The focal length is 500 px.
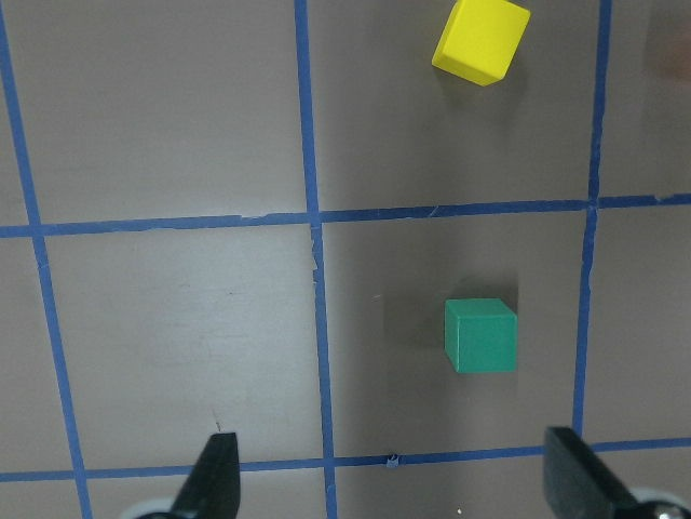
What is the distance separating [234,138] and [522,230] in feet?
0.846

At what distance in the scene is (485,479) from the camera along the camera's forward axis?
49.1 cm

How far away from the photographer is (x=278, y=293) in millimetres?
445

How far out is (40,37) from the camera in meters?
0.394

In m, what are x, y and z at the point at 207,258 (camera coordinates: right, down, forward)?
(-0.122, -0.002, 0.437)

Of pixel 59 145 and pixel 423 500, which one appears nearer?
pixel 59 145

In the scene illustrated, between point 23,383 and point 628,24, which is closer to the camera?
point 628,24

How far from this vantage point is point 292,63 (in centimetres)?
40.3

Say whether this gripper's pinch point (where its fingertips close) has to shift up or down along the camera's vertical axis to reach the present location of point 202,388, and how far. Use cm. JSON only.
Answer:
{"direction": "down", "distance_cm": 6.0}

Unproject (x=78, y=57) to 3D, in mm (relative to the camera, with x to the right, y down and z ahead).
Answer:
(-216, -162, 398)

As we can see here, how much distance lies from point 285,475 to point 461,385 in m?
0.191

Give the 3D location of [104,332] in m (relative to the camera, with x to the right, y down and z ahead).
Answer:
(-0.219, 0.064, 0.449)

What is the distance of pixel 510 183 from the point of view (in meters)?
0.428

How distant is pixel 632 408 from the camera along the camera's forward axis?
478 mm

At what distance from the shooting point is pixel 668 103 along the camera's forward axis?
1.367ft

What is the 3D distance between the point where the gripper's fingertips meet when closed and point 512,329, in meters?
0.271

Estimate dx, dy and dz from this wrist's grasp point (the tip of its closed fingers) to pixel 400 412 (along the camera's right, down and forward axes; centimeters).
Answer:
(3.6, 8.5, 31.3)

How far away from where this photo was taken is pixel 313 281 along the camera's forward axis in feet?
1.455

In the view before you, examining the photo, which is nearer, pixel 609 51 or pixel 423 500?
pixel 609 51

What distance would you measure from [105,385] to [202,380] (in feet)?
0.294

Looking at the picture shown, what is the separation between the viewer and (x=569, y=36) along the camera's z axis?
40.4cm

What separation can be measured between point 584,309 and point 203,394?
14.09 inches

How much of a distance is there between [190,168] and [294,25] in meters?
0.143

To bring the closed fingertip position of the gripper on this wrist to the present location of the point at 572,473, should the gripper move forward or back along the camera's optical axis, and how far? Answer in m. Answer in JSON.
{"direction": "back", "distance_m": 0.035}

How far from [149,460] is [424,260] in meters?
0.323
